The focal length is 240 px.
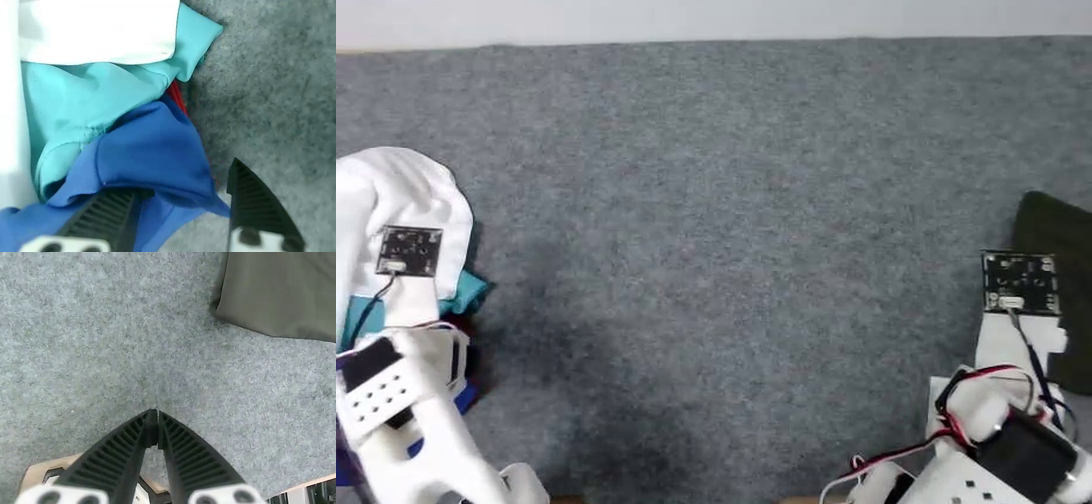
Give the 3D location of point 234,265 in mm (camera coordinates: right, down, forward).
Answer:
(57, -104, 219)

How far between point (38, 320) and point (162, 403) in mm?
137

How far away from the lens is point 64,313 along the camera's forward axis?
8.53 inches

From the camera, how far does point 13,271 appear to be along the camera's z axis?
0.682ft

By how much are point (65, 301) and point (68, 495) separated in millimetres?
190

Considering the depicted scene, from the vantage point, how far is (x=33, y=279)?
0.693ft

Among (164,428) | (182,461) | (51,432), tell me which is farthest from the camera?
(51,432)

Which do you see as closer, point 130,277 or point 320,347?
point 130,277

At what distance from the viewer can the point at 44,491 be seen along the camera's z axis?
72 millimetres

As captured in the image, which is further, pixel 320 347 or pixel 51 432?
pixel 320 347

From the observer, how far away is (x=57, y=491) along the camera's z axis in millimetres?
73

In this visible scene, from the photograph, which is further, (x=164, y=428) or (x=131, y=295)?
(x=131, y=295)

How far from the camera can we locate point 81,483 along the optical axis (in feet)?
0.261

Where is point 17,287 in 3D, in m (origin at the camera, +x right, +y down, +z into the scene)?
(-0.138, -0.081, 0.209)

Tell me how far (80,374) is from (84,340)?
1.28 inches

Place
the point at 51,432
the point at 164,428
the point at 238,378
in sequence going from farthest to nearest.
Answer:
1. the point at 238,378
2. the point at 51,432
3. the point at 164,428

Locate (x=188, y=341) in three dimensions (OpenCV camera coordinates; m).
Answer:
(0.016, -0.037, 0.236)

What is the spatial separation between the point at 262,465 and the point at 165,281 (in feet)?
0.711

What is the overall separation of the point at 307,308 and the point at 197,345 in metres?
0.117

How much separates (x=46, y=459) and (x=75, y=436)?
3.3 centimetres

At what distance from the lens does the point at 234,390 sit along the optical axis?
0.246m

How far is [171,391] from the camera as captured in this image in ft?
0.773

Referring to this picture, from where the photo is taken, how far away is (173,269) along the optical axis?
23.0 cm
